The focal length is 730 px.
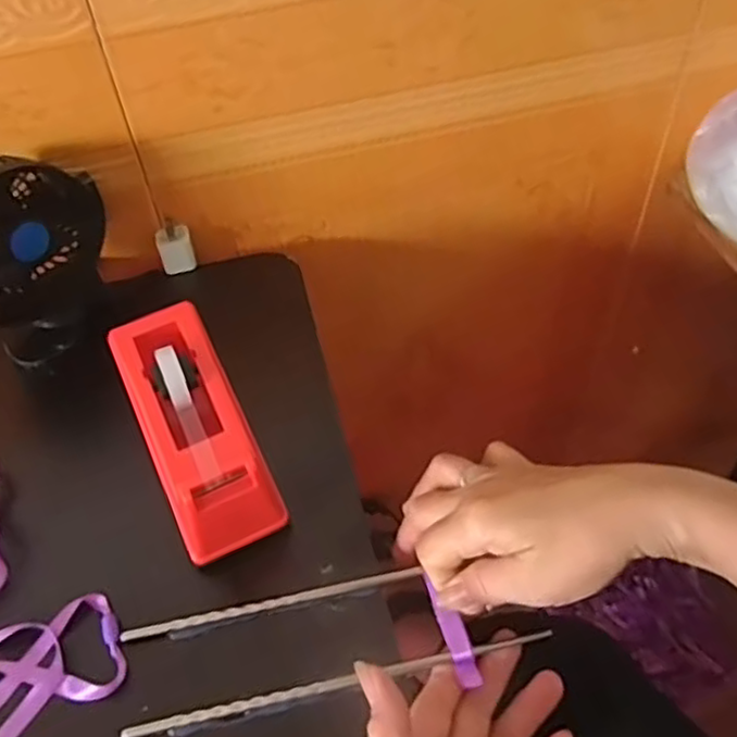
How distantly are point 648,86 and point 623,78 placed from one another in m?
0.03

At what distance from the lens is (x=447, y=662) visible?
1.289 ft

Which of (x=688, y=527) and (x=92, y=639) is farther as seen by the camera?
(x=92, y=639)

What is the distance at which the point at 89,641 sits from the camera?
402 mm

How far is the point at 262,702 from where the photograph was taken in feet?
1.24

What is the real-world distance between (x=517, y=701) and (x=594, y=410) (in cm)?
68.2

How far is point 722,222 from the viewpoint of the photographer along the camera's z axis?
609mm

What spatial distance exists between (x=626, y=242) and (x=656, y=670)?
2.122ft

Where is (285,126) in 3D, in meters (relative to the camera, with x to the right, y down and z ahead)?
(-0.065, -0.188, 0.550)

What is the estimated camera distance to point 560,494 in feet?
1.13

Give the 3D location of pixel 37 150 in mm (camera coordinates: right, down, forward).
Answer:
(-241, -159, 508)

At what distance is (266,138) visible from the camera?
0.56m

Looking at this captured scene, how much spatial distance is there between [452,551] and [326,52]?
0.35 meters

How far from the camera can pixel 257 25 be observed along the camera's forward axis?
48.1cm

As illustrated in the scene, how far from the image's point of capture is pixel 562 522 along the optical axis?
0.34 meters

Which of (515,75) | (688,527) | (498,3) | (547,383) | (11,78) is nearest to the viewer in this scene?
(688,527)

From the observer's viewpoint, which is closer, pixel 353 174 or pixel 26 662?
pixel 26 662

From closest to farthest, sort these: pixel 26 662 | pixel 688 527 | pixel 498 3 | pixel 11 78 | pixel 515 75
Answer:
pixel 688 527 < pixel 26 662 < pixel 11 78 < pixel 498 3 < pixel 515 75

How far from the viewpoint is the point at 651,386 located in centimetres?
97.8

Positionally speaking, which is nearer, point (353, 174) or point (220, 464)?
point (220, 464)

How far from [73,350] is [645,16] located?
1.693 ft

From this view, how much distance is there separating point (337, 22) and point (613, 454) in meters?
0.78

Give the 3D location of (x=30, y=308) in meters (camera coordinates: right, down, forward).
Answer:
(-0.251, -0.045, 0.526)
